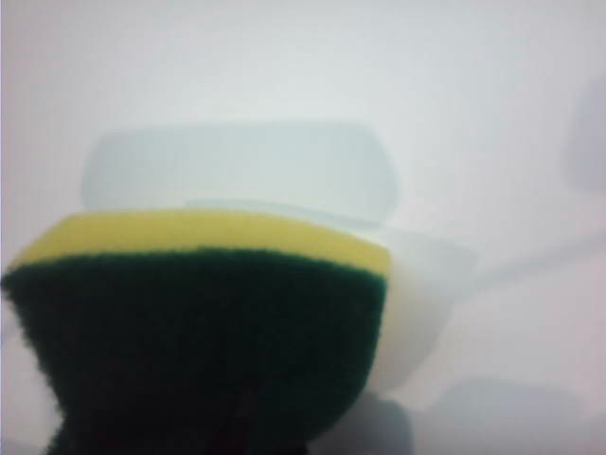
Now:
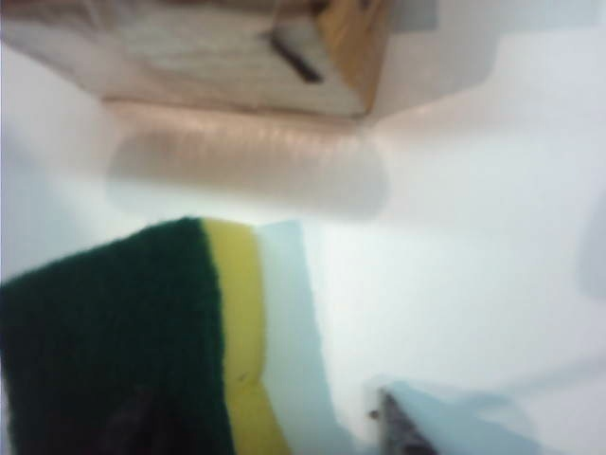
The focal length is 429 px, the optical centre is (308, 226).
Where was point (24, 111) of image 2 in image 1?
out of view
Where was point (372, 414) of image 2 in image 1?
out of view
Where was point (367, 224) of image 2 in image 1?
out of view
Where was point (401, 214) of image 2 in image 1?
out of view
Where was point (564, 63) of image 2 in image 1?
out of view
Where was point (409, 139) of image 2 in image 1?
out of view
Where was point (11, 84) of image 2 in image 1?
out of view
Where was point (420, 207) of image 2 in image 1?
out of view
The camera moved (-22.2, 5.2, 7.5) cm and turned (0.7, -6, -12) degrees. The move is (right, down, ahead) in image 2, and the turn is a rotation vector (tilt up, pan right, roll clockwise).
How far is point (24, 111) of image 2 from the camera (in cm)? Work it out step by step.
In image 1: out of view, so can't triangulate
Depth ≈ 16.7 cm
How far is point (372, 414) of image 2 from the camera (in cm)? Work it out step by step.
In image 1: out of view, so can't triangulate
Depth ≈ 10.5 cm
